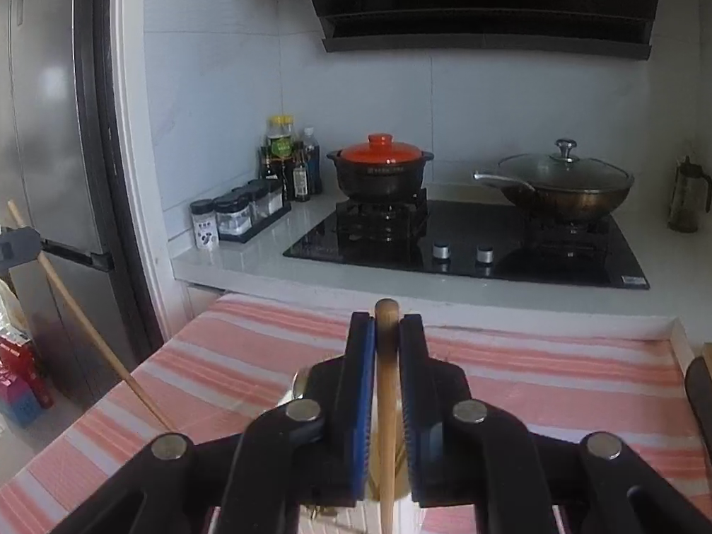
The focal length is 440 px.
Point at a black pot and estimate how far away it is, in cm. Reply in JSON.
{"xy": [361, 181], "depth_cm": 97.5}
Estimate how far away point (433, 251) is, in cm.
90.7
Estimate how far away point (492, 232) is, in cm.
100.7
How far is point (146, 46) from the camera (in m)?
0.760
